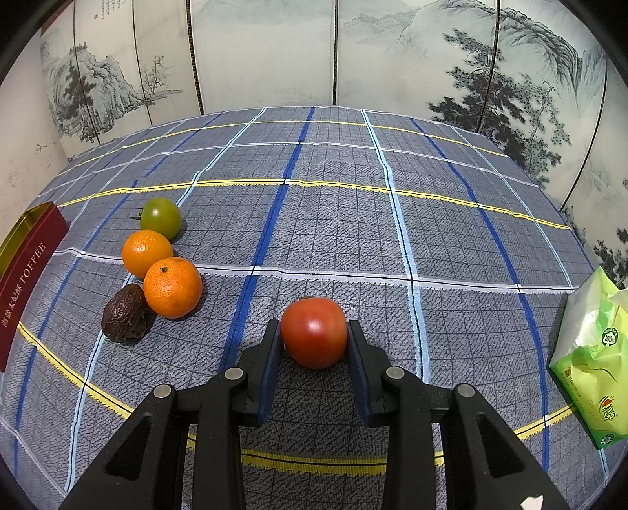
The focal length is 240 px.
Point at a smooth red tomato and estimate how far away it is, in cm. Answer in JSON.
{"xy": [313, 323], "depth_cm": 10.1}
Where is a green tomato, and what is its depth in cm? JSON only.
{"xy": [160, 215], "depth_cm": 15.4}
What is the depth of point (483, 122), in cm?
52.0
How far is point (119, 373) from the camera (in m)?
0.10
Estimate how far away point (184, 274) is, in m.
0.12
